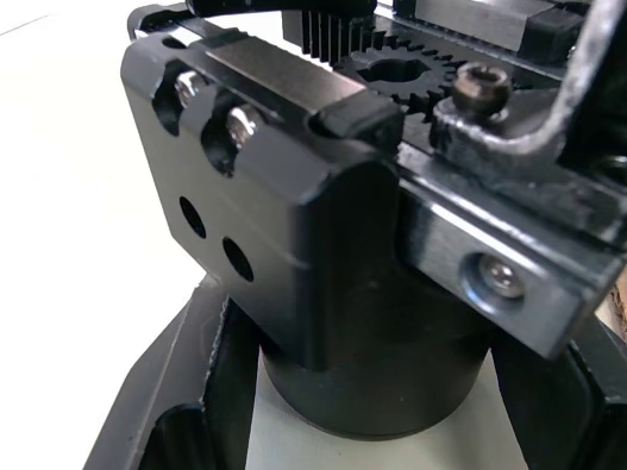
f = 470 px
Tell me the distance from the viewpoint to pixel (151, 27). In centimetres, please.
The depth is 6.7 cm.
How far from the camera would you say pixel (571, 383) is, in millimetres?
I'd estimate 61 mm.
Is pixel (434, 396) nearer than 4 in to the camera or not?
Yes
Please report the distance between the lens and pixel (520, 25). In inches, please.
Approximately 2.4 in.
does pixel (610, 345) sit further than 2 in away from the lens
Yes
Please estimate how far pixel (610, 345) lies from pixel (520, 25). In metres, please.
Close to 0.046 m.
